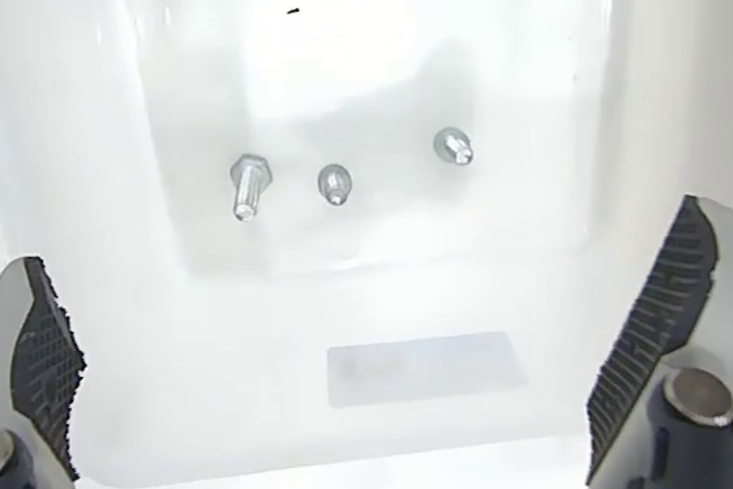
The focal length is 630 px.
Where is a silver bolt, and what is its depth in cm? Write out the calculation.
Pixel: (252, 172)
Edge pixels: (251, 155), (251, 219)
Size in the image = 219 − 155 = 64 px
Actual size ≈ 2.4 cm
Distance from the camera = focal length × actual size / size in the image = 630 × 2.4 / 64 = 23.6 cm
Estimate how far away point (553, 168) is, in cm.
24.6
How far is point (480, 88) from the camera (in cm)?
23.1
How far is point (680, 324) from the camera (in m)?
0.091
